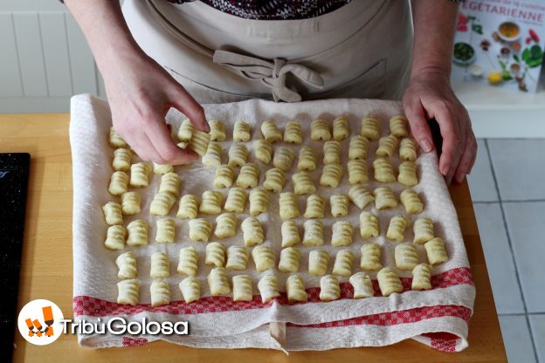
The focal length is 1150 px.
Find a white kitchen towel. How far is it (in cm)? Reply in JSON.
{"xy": [255, 315], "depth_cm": 141.7}
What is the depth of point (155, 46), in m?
1.66
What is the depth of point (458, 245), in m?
1.48
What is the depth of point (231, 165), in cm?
158.4
